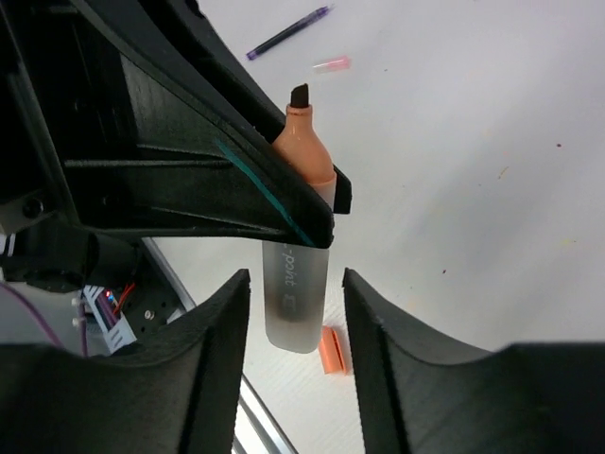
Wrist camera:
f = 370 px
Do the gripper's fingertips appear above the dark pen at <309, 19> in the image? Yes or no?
no

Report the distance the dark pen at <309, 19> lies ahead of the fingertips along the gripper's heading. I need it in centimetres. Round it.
40 centimetres

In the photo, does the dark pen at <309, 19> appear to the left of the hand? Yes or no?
no

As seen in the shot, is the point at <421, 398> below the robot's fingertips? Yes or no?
yes

